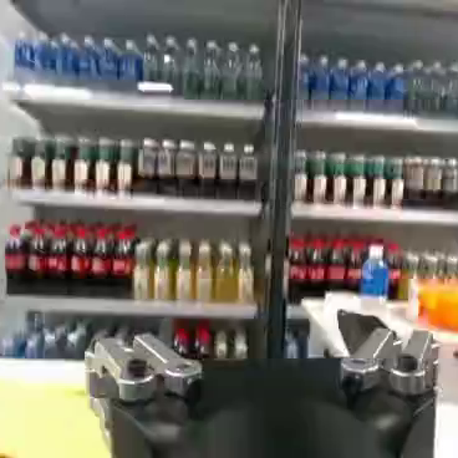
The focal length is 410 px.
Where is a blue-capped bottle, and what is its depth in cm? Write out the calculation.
Location: (359, 75)
Endpoints: (359, 61), (359, 110)
Size in the image = 110 − 61 = 49 px
Real size ≈ 16.1 cm
Distance from the camera = focal length × real size / size in the image = 410 × 16.1 / 49 = 134.7 cm
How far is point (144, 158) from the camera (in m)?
1.381
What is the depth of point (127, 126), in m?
1.410
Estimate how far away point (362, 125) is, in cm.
140.0
